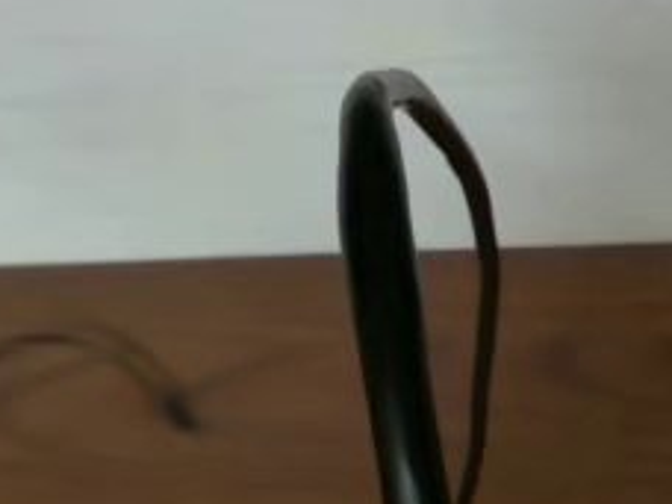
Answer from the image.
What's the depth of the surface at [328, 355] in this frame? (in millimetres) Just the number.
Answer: 577
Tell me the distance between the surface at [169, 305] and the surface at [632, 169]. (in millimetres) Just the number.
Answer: 296
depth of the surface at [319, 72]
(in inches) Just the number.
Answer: 19.7
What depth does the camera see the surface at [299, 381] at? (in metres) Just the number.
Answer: 0.569
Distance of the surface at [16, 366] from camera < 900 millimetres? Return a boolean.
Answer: True
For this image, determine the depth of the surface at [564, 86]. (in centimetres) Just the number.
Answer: 49.3
